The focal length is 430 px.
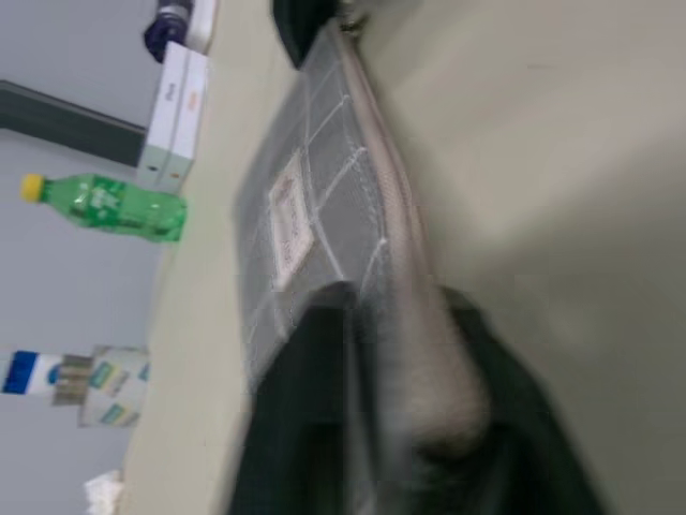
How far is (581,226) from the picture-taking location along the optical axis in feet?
0.274

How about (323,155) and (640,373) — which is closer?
(640,373)

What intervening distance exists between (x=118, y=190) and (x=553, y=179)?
46.1 cm

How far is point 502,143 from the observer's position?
0.346ft

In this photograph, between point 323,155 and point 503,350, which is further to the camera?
point 323,155

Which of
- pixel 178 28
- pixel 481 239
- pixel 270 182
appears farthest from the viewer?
pixel 178 28

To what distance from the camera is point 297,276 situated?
0.485 ft

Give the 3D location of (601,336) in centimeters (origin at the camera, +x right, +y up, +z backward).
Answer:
(4.8, -1.4, -7.7)

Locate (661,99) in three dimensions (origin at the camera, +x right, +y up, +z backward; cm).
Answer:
(5.8, 2.9, -7.6)

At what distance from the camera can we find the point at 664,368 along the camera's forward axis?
6.8 cm

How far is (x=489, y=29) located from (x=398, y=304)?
0.089 m

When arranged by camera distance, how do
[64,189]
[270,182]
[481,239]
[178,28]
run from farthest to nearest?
[178,28] → [64,189] → [270,182] → [481,239]

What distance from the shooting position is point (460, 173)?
0.377ft

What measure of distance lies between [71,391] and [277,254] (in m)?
0.418

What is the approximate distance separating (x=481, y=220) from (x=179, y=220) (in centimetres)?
43.7

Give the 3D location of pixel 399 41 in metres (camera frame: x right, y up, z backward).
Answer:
(0.022, 0.084, -0.161)

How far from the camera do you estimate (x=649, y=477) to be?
2.68 inches

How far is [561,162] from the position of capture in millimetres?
91

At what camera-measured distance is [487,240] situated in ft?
0.334

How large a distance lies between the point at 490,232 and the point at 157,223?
1.449 feet

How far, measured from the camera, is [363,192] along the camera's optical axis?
120mm

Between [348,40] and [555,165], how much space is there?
12.7 cm

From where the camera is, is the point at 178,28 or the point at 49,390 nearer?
the point at 49,390
